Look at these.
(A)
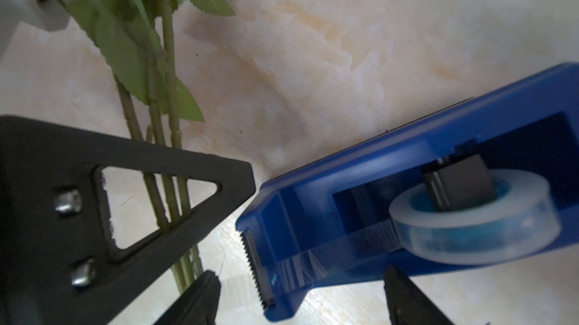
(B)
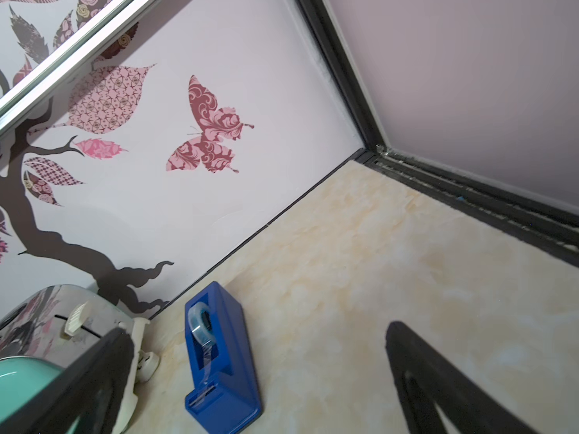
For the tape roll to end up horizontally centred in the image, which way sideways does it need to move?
right
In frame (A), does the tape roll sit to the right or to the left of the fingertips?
right
